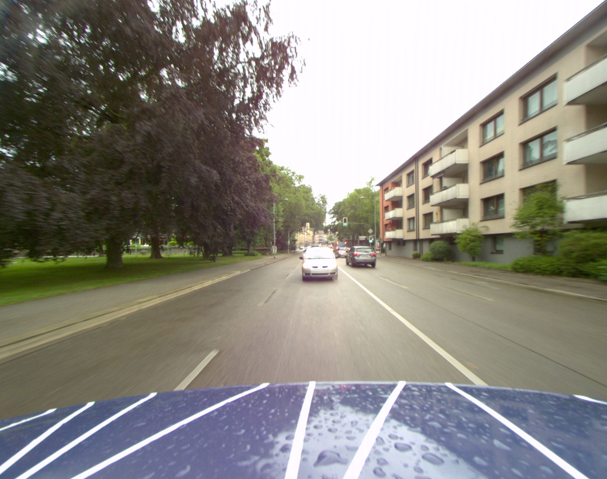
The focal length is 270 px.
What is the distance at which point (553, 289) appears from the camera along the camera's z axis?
31.1 feet

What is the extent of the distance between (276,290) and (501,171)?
17980mm

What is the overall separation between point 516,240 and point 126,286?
849 inches

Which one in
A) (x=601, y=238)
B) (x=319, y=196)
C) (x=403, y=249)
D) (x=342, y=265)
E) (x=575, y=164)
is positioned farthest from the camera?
(x=319, y=196)

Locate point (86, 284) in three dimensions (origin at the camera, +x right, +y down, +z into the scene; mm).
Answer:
(-9048, 1924, 11432)

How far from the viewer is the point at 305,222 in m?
63.3

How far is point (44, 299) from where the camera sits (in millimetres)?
8292

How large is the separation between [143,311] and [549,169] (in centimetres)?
1961

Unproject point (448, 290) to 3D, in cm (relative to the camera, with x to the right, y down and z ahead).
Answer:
(538, 190, 951)

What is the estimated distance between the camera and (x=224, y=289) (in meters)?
11.2

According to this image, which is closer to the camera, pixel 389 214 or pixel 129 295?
pixel 129 295

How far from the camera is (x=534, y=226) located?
496 inches

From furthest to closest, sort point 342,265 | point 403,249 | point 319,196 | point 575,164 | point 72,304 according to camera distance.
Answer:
point 319,196
point 403,249
point 342,265
point 575,164
point 72,304

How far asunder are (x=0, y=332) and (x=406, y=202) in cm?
3426

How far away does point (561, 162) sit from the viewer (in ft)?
43.3

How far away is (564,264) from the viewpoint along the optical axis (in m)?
11.4

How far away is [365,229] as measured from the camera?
65.9 meters

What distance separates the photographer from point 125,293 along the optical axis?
946 centimetres

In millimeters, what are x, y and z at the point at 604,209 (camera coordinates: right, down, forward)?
(12315, -1215, 10389)

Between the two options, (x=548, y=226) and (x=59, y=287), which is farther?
(x=548, y=226)

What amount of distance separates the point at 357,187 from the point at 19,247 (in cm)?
5558

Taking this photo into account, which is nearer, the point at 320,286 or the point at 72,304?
the point at 72,304

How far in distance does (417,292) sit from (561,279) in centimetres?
800
